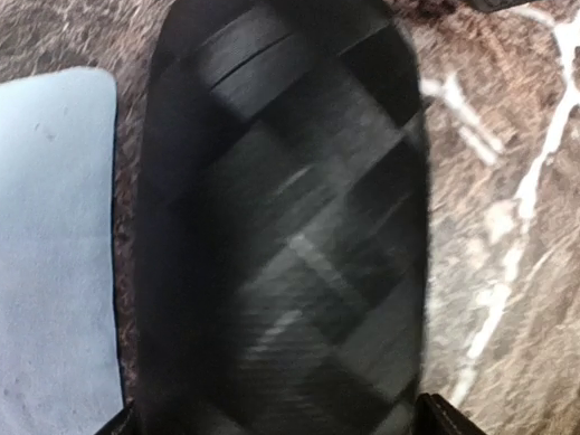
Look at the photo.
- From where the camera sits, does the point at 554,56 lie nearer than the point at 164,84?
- no
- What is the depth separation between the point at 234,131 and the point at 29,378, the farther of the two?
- about 1.2 inches
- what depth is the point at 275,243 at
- about 2.5 inches
